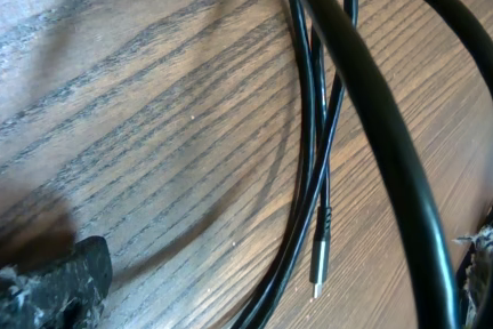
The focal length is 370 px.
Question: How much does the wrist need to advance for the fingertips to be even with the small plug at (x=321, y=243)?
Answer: ~67 mm

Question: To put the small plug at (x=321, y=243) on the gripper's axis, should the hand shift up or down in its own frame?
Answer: Down

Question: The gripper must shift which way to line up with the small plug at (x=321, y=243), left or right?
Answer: Right

